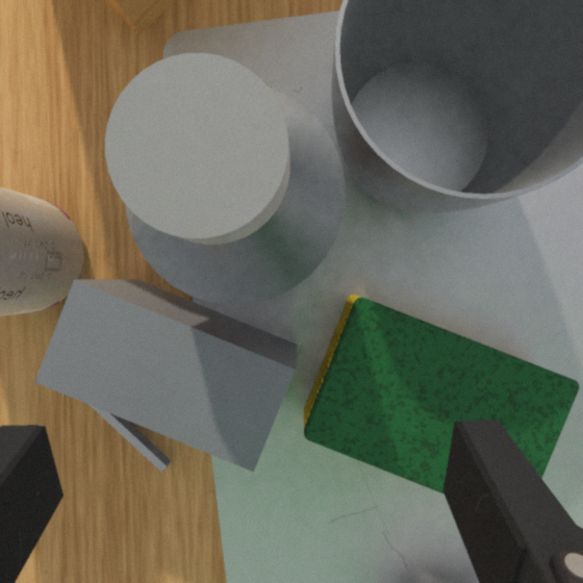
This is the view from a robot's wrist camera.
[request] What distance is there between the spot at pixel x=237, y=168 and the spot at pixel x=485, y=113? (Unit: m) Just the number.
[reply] 0.17
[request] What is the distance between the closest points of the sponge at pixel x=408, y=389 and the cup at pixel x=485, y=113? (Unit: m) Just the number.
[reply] 0.04
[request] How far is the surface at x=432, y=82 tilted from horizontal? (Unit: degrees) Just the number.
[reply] 0
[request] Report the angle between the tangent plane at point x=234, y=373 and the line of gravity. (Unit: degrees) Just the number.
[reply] 90
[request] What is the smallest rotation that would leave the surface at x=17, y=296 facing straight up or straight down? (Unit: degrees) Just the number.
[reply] 90
